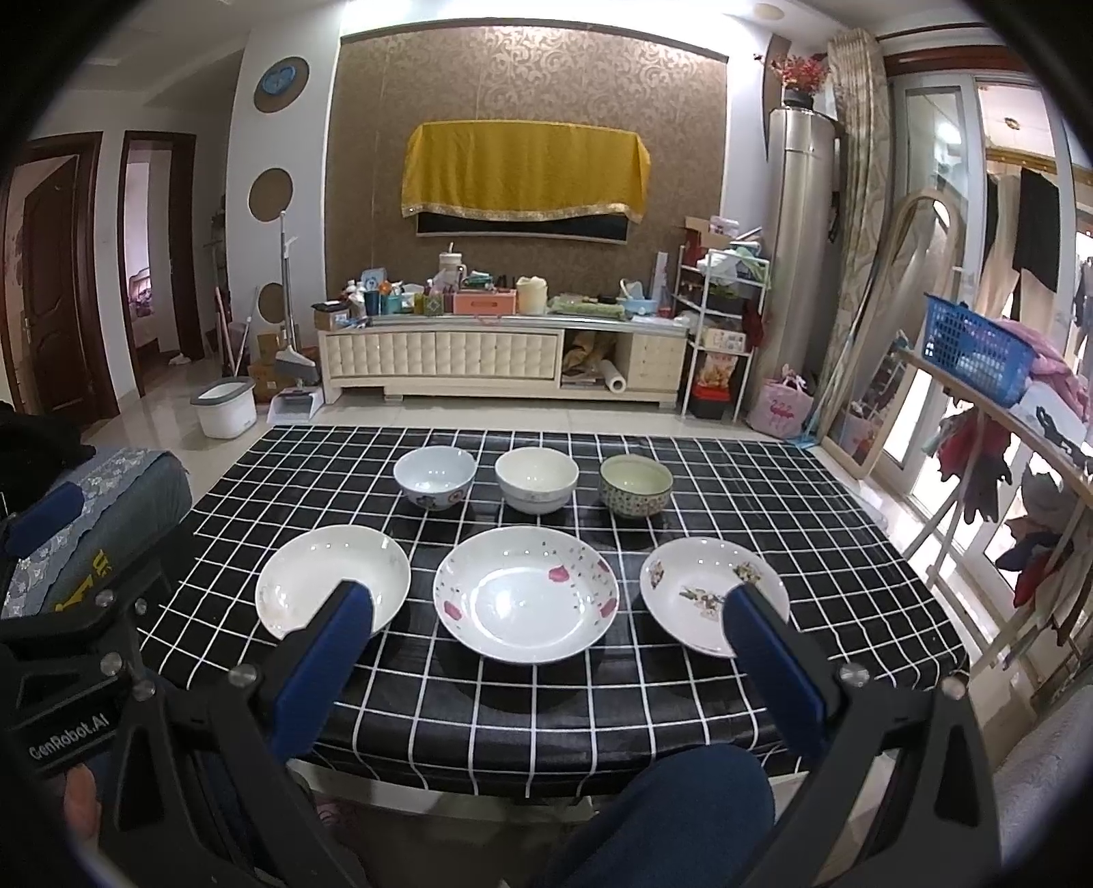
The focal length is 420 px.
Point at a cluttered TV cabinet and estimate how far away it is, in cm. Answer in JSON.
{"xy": [506, 349], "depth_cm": 184.3}
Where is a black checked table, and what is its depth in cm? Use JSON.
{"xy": [684, 704], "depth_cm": 33.0}
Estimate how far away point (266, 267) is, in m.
1.802
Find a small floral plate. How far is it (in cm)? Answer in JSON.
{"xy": [711, 593], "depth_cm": 45.1}
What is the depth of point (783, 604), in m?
0.397
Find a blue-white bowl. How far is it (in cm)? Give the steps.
Location: (434, 477)
Edges: (393, 478), (473, 478)
Size in the image = 473 - 393 = 80 px
Physical size ~ 11.2 cm
Distance from the camera = focal length * physical size / size in the image = 420 * 11.2 / 80 = 58.8 cm
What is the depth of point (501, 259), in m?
1.930
